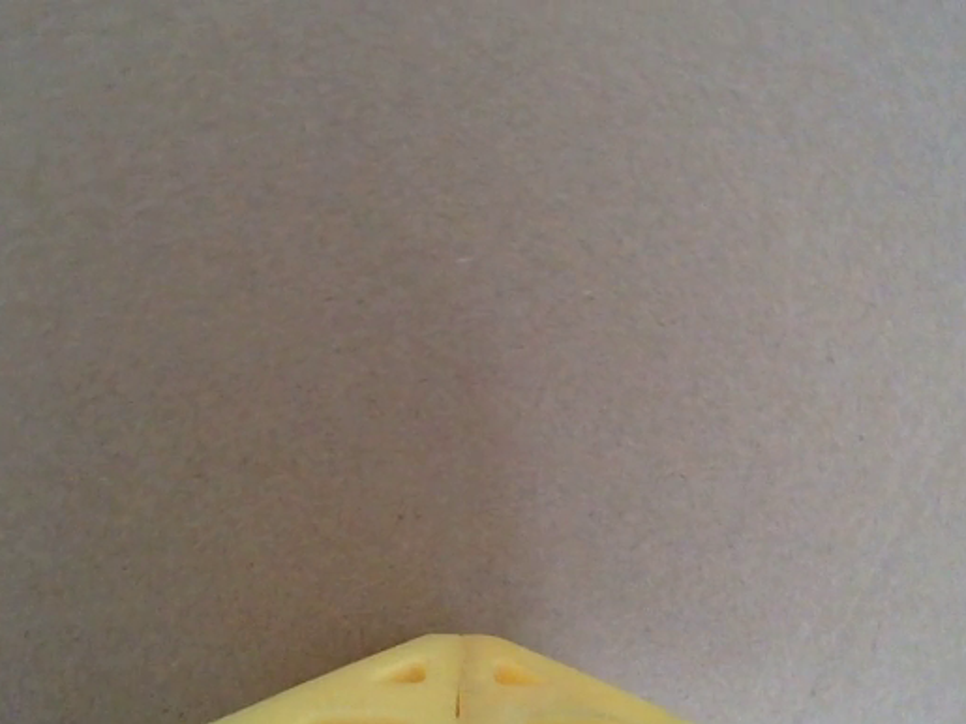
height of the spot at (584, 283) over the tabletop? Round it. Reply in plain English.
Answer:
It's 0.00 m up.
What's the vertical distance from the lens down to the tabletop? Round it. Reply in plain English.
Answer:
It's 0.08 m up.
